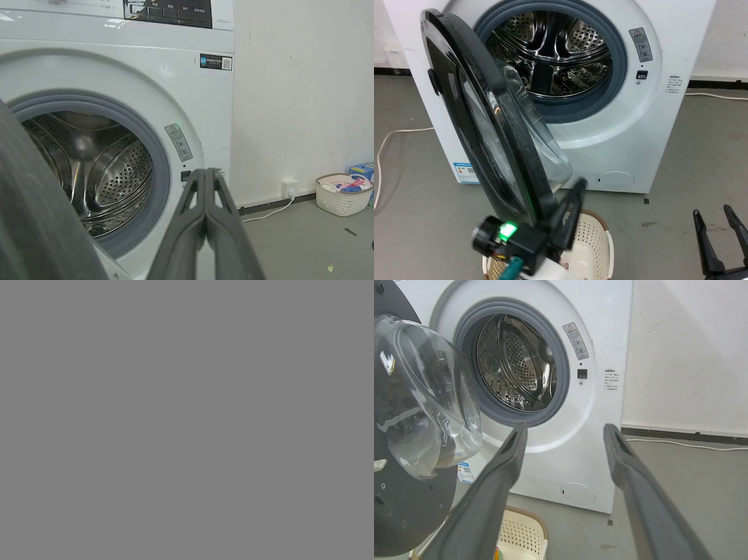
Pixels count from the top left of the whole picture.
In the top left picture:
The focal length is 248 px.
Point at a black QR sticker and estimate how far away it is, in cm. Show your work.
Pixel: (215, 61)
Endpoints: (200, 60), (232, 63)
Size in pixels = √((232 − 200)² + (63 − 60)²) = 32 px
True size ≈ 6.0 cm
Depth = focal length × true size / size in pixels = 248 × 6.0 / 32 = 46.5 cm
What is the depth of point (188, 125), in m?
0.473
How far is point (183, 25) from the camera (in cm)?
41.1
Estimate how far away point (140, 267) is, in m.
0.521
